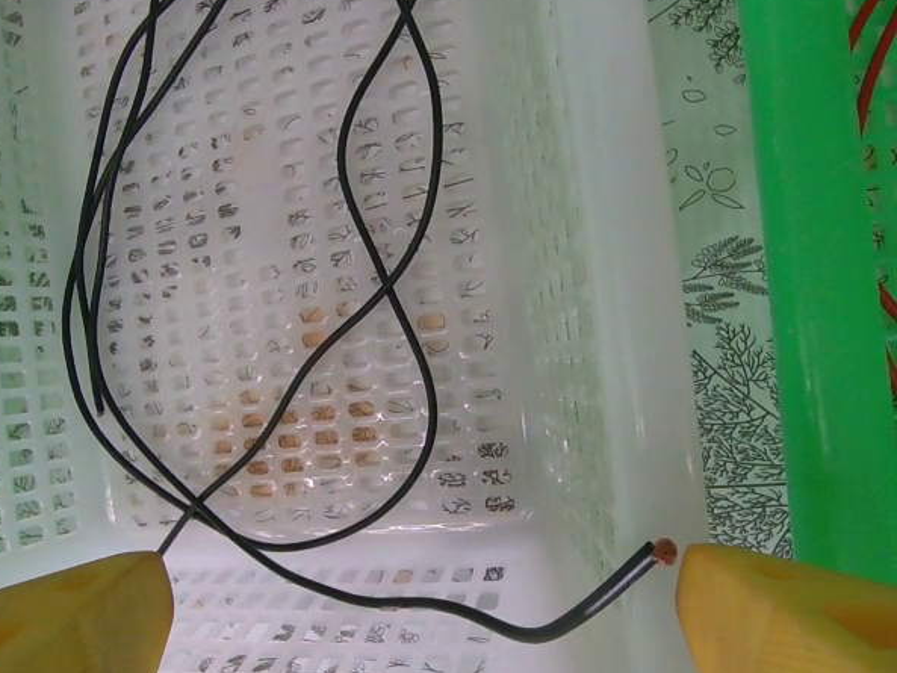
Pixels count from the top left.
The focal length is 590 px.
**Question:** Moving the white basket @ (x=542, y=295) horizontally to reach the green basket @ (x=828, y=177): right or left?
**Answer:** Right.

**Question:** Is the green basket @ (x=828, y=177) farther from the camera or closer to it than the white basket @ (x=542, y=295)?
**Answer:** Closer.

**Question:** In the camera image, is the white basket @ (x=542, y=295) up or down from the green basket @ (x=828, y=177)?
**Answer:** Down.

